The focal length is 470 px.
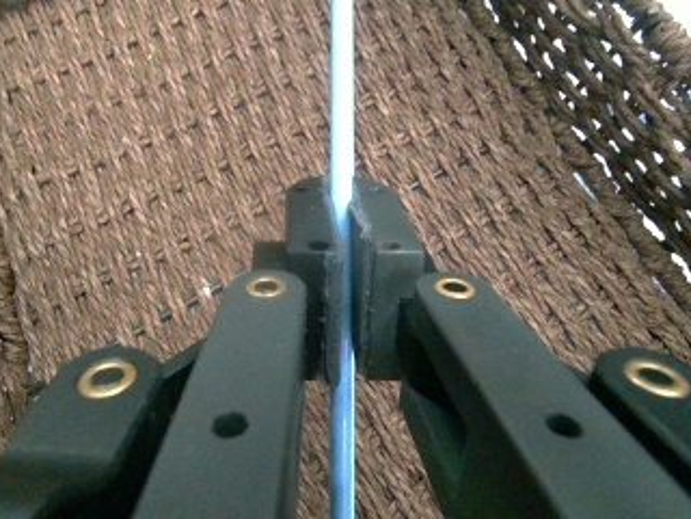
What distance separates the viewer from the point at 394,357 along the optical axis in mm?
91

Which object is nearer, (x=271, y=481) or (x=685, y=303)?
(x=271, y=481)

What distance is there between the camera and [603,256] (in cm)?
20.5

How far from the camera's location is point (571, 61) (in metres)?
0.200

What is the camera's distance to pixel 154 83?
8.04 inches

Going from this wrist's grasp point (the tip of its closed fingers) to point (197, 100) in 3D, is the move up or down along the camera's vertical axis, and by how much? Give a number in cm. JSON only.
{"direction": "up", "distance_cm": 6.7}

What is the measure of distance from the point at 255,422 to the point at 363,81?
193 millimetres

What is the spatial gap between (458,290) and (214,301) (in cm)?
12.1

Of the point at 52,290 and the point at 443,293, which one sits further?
the point at 52,290

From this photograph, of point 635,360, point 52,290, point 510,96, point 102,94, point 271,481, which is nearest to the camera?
point 271,481

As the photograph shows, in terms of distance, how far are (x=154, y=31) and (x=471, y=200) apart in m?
0.166

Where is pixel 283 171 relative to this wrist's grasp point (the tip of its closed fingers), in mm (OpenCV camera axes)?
(-21, -33, 92)

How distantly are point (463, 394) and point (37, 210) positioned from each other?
188 millimetres

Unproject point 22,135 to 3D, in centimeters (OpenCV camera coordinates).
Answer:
(-14.0, -5.4, 19.1)

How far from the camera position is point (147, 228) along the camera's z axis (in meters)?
0.186

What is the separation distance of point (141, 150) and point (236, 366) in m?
0.164

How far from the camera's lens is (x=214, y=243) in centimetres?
18.8

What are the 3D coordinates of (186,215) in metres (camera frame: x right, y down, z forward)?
(-0.066, -0.018, 0.189)

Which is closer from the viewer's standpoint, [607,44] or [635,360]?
[635,360]

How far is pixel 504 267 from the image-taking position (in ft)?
0.652

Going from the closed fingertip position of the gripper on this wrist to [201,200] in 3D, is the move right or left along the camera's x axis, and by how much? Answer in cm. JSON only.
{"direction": "left", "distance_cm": 5.5}

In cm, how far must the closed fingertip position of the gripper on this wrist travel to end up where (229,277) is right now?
8.8

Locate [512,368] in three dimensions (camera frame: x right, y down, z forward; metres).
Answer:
(0.022, 0.015, 0.065)

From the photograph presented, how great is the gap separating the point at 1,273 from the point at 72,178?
0.157ft

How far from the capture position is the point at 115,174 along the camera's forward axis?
0.191 metres

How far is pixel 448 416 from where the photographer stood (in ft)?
0.259

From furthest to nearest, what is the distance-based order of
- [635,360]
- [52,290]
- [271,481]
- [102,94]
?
[102,94] > [52,290] > [635,360] > [271,481]
